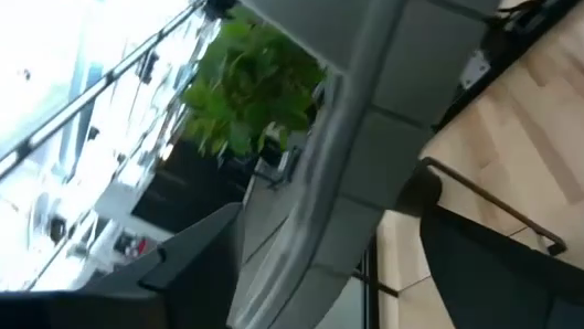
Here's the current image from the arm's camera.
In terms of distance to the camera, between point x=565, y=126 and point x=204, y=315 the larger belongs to point x=565, y=126.
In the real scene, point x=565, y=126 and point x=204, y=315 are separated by 49.4 centimetres, point to point.
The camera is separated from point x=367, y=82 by 7.6 centimetres.
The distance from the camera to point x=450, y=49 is 7.2 centimetres.
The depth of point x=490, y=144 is 51.9 centimetres.
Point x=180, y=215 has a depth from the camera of 519.7 centimetres.
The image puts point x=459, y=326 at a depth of 8.5 centimetres.
